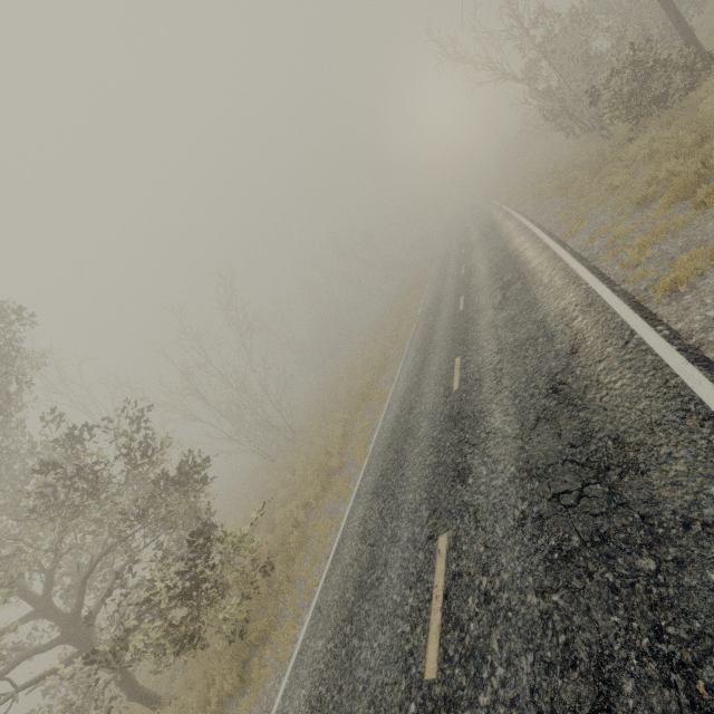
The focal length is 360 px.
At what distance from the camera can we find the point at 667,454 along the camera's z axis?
362 centimetres

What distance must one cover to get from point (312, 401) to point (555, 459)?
2934cm

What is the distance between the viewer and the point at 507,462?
5359 mm

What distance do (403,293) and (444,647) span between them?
111ft

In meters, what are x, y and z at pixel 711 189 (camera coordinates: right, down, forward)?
(6.33, -3.00, 6.38)

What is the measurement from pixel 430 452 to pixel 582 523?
152 inches

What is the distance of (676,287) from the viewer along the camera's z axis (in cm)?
557

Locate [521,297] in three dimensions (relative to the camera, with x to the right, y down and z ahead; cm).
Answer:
(453, -164, 983)

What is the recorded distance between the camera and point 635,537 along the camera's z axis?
10.8 feet

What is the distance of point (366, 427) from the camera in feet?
44.5

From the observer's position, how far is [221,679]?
25.8 feet

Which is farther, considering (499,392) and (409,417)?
(409,417)

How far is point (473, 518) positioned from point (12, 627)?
917cm

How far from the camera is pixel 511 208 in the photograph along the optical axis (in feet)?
74.2

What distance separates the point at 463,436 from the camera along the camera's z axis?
687cm

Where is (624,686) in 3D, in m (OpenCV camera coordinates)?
(1.96, 2.41, 2.61)

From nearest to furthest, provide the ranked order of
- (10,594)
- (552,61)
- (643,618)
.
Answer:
(643,618), (10,594), (552,61)

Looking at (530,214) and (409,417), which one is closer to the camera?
(409,417)

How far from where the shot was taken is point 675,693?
7.88ft

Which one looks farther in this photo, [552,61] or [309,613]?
[552,61]

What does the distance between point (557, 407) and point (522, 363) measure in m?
1.90

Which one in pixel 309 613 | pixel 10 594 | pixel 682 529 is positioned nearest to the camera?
pixel 682 529
